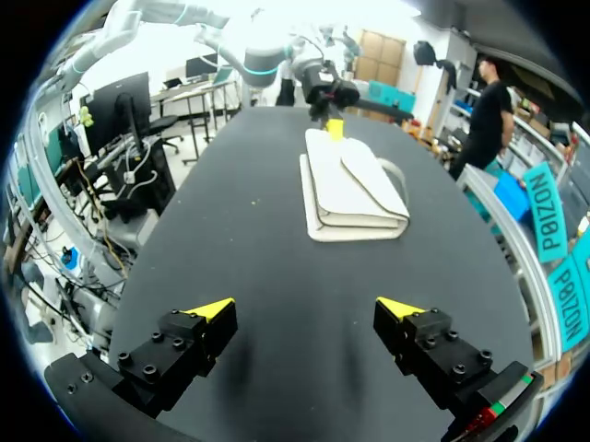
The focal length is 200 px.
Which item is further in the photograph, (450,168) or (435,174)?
(450,168)

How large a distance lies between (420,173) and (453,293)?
34.1 cm

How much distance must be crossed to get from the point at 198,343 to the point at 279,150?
40.5cm

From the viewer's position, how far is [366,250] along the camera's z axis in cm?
24.5

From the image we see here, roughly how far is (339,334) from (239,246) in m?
0.152

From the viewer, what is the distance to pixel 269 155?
0.384 meters

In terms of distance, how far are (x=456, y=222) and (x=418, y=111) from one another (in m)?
3.609

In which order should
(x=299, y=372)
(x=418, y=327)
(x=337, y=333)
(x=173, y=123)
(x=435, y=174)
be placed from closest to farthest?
1. (x=418, y=327)
2. (x=299, y=372)
3. (x=337, y=333)
4. (x=435, y=174)
5. (x=173, y=123)

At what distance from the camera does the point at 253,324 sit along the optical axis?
0.168 meters

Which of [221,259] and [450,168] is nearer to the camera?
[221,259]

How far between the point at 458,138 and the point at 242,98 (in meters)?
2.336

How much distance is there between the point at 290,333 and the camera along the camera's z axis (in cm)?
16.7

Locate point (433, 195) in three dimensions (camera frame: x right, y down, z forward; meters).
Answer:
(0.291, -0.076, 0.371)

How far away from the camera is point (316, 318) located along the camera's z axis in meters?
0.180

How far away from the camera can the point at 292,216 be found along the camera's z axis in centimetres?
27.0

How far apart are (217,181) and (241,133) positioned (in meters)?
0.227

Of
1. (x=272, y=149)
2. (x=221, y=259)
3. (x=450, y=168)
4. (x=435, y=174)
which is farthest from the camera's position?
(x=450, y=168)

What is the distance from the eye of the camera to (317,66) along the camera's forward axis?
30.7 centimetres

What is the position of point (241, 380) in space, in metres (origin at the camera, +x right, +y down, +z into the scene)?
(-0.056, 0.135, 0.128)

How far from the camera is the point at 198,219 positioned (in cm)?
24.6

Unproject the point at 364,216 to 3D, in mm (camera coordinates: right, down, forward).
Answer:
(70, -14, 222)

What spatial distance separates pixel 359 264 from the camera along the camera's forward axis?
0.230m

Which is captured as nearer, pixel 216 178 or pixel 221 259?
pixel 221 259
